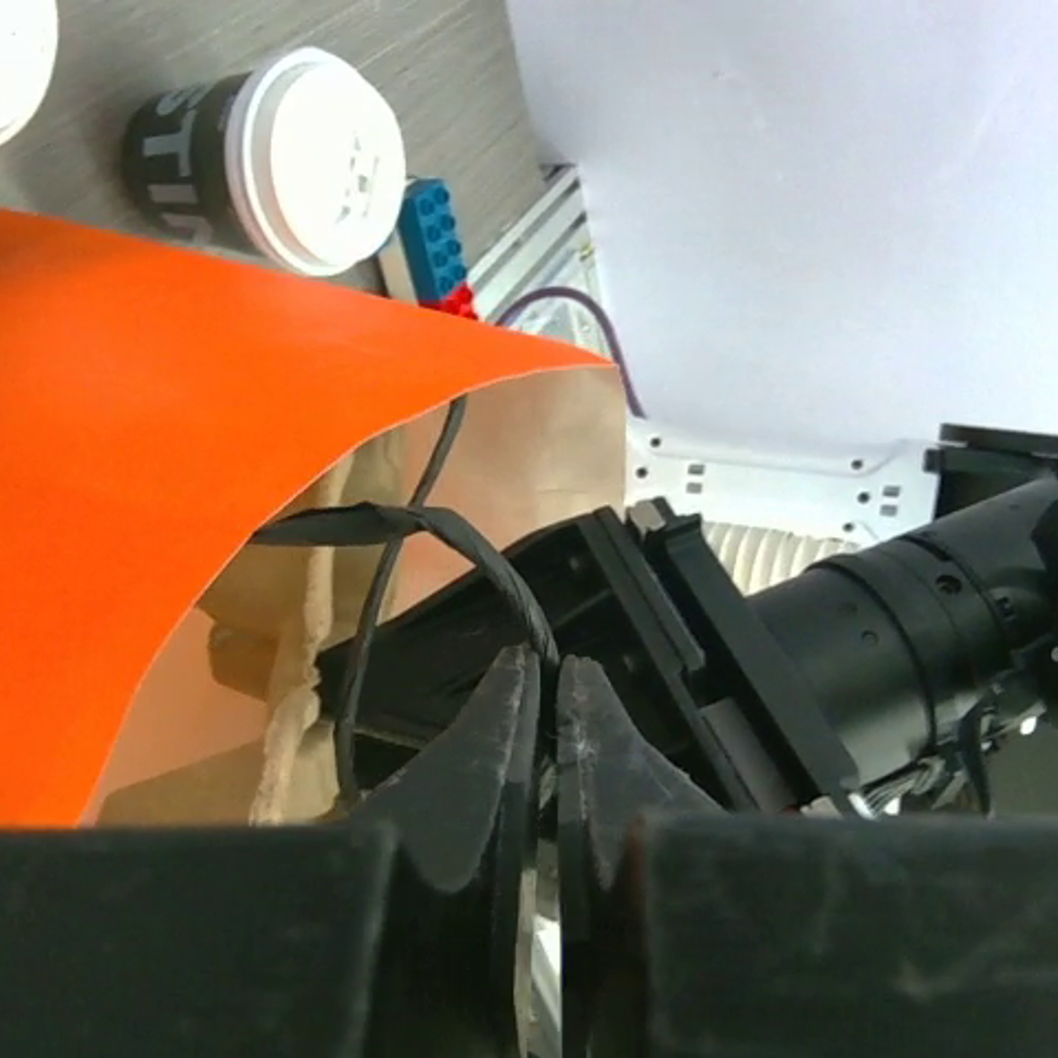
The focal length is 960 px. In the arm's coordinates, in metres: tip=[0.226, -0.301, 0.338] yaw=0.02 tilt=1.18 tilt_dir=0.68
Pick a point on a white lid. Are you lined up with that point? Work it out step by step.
White lid: at (314, 159)
Where the gripper would land if it went straight down: (117, 564)
Offset right in the picture ≈ 0.202 m
Offset up in the picture ≈ 0.101 m
Picture right, in the arm's axes = (cos(yaw), sin(yaw)) = (cos(0.02), sin(0.02)) = (1.000, 0.020)
Picture up, in the arm's axes = (-sin(yaw), cos(yaw)) = (-0.020, 1.000)
Move = offset right × picture right + offset up × picture up = 0.202 × (1.000, 0.020) + 0.101 × (-0.020, 1.000) = (0.200, 0.105) m
Goal = tip + move = (0.226, -0.301) + (0.200, 0.105) = (0.426, -0.196) m
Length of the move = √(0.200² + 0.105²) = 0.226 m
Lined up (within 0.02 m)? 0.226 ≥ 0.02, so no
